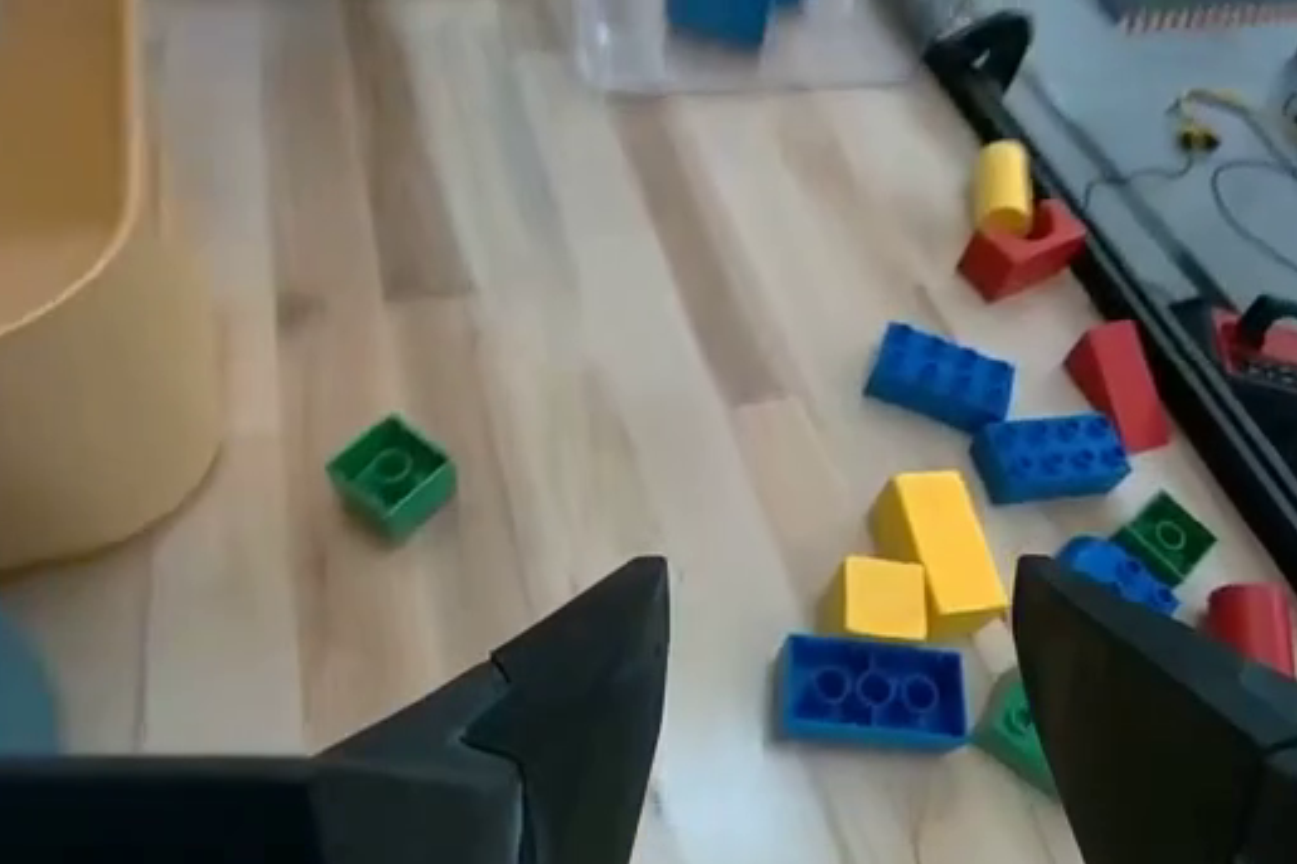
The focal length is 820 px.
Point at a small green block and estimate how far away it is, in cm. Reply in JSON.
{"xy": [391, 472], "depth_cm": 29.8}
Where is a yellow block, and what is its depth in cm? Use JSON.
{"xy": [925, 517], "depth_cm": 31.3}
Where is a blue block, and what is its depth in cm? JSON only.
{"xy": [867, 691], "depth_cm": 28.6}
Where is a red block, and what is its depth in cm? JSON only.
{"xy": [1109, 371], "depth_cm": 39.5}
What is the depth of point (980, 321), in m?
0.423
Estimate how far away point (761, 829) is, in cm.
26.8
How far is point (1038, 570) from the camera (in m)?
0.099
